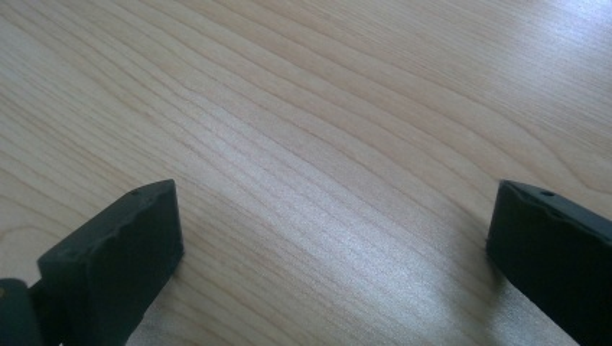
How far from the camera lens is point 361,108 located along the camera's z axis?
12.1 centimetres

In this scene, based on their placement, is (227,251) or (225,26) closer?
(227,251)

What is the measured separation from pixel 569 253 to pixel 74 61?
17.8 centimetres

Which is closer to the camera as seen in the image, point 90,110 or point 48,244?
point 48,244

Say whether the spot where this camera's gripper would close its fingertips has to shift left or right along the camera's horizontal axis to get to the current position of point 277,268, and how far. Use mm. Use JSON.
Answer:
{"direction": "left", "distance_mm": 17}

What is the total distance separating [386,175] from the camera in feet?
0.355

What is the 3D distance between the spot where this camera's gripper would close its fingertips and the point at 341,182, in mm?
7

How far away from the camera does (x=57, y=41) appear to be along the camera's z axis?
0.449 ft

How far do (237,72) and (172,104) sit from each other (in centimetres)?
2.9

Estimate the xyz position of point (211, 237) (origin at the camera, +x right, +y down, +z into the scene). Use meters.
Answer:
(-0.030, 0.020, 0.099)

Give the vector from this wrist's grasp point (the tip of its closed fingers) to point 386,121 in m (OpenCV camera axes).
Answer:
(0.021, -0.026, 0.006)

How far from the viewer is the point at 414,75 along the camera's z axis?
0.419 feet

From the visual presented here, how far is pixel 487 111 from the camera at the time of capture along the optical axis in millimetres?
120

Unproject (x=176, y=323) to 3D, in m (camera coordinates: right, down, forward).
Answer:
(-0.036, 0.043, 0.088)

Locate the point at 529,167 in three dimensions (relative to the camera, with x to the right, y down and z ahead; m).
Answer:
(0.079, -0.002, 0.110)

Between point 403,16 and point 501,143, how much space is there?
0.073 meters

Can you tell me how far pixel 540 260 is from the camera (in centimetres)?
7.0

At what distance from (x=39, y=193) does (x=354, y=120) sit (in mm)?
112

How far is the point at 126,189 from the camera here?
10.6cm

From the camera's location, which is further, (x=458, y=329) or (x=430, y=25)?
(x=430, y=25)

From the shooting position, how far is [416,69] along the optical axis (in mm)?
129

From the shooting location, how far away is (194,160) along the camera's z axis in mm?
110

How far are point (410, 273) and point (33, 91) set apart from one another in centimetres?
15.6

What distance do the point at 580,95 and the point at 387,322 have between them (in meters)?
0.118

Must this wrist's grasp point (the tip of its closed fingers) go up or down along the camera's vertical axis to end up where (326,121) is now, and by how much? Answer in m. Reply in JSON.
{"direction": "up", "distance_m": 0.026}

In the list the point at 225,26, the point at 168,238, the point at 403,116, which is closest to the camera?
the point at 168,238

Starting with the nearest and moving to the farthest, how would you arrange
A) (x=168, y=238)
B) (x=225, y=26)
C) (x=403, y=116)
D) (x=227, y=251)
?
(x=168, y=238)
(x=227, y=251)
(x=403, y=116)
(x=225, y=26)
